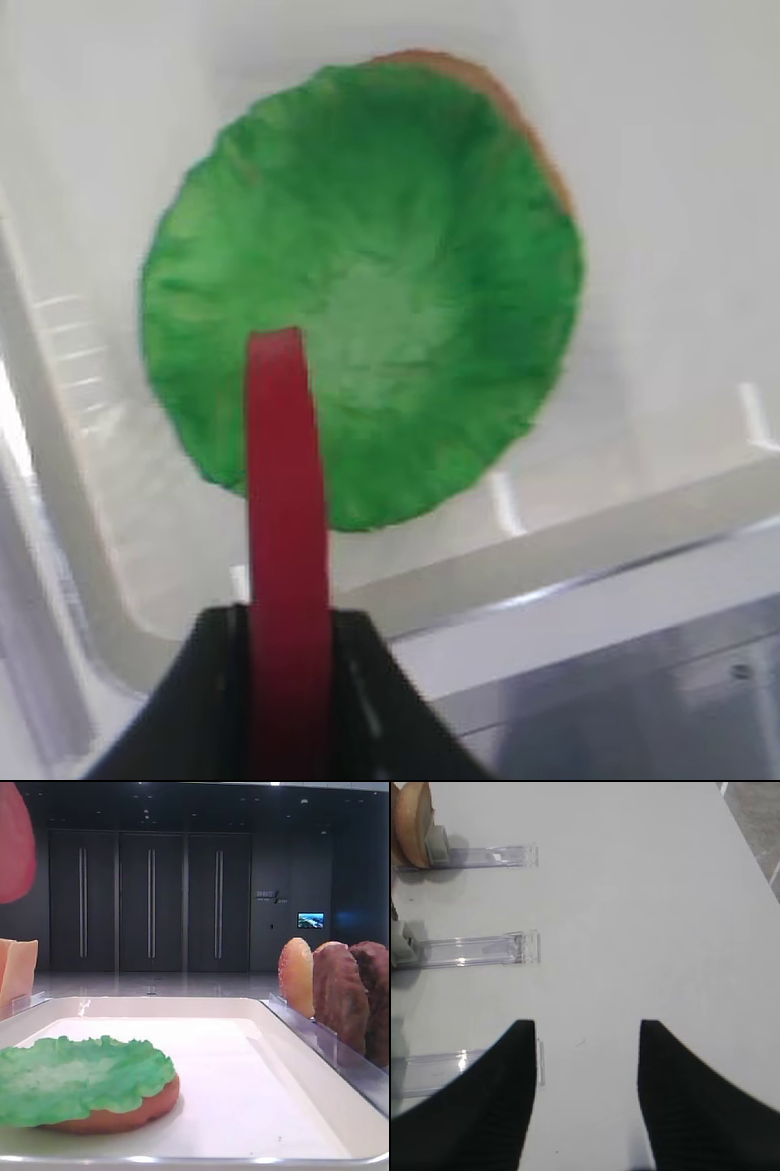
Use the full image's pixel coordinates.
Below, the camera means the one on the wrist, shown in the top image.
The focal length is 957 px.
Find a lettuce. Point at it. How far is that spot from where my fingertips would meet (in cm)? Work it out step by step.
Where the fingertips would meet: pixel (287, 648), depth ≈ 12.1 cm
Lettuce: pixel (382, 294), depth ≈ 25.9 cm
Forward = object depth - fingertip depth = 25.9 - 12.1 = 13.8 cm
Right of the fingertips ≈ 2.7 cm
Down from the fingertips ≈ -6.3 cm
Straight-line distance = √(forward² + right² + down²) = √(13.8² + 2.7² + (-6.3)²) = 15.4 cm
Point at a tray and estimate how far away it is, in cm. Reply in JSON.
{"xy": [747, 236], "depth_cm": 28.1}
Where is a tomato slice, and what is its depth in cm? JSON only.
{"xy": [281, 512], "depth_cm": 10.2}
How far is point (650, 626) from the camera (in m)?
0.31
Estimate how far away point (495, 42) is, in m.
0.27
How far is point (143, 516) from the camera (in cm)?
28.7
